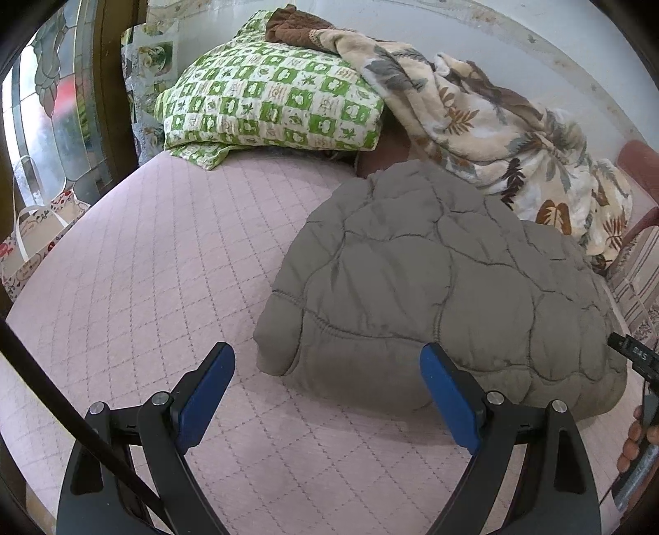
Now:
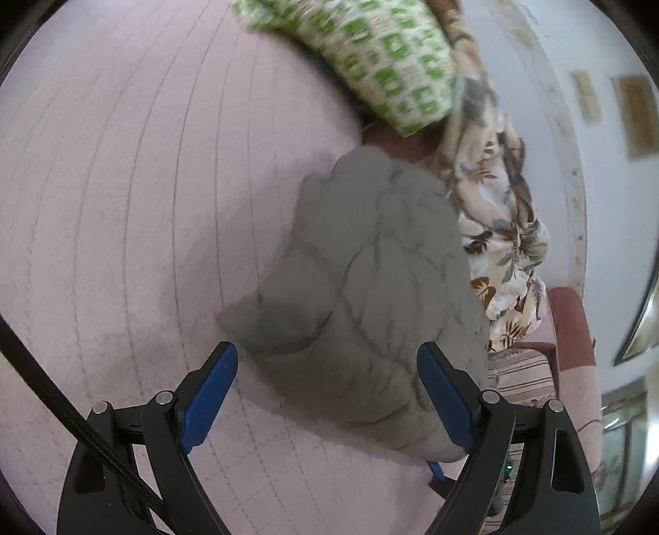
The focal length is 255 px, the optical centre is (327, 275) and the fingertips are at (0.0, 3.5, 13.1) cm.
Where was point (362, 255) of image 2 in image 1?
[321, 273]
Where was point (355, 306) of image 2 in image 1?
[319, 311]
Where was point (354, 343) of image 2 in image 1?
[329, 338]
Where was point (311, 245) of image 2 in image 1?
[278, 289]
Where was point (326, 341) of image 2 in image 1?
[309, 345]
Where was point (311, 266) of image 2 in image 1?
[279, 301]
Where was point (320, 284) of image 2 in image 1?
[284, 311]
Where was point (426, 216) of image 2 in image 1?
[397, 203]
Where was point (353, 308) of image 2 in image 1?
[318, 313]
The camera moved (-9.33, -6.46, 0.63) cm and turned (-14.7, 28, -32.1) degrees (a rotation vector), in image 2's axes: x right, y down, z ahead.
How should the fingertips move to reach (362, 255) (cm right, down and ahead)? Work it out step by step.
In image 1: (321, 273)
Lens distortion: small
Without the rotation = (321, 273) rotated by (14.7, -28, 32.1) degrees = (211, 161)
Parallax in x = 211 - 362 = -151 px
Pixels from centre = 211 - 327 = -116 px
Depth = (focal length × move right - pixels from centre × move ahead) / parallax = (255 × (-9.33) - (-116) × 0.63) / (-151) = (-2379.15 - (-73.08)) / (-151) = -2306.07 / (-151) = 15.3 cm
Right of the camera = (x - centre x) × depth / focal length = (362 - 327) × 15.3 / 255 = 2.1 cm
Down from the camera = (y - centre y) × depth / focal length = (255 - 275) × 15.3 / 255 = -1.2 cm
Offset = (right, down, depth) - fingertips = (2.1, -1.2, 15.3) - (0.0, 3.5, 13.1) = (2.1, -4.7, 2.2) cm
Would closing now pinch that exact spot? no
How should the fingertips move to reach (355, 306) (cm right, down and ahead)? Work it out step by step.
In image 1: (319, 311)
Lens distortion: small
Without the rotation = (319, 311) rotated by (14.7, -28, 32.1) degrees = (185, 198)
Parallax in x = 185 - 355 = -170 px
Pixels from centre = 185 - 327 = -142 px
Depth = (focal length × move right - pixels from centre × move ahead) / parallax = (255 × (-9.33) - (-142) × 0.63) / (-170) = (-2379.15 - (-89.46)) / (-170) = -2289.69 / (-170) = 13.5 cm
Right of the camera = (x - centre x) × depth / focal length = (355 - 327) × 13.5 / 255 = 1.5 cm
Down from the camera = (y - centre y) × depth / focal length = (306 - 275) × 13.5 / 255 = 1.6 cm
Offset = (right, down, depth) - fingertips = (1.5, 1.6, 13.5) - (0.0, 3.5, 13.1) = (1.5, -1.9, 0.4) cm
Would closing now pinch that exact spot? maybe
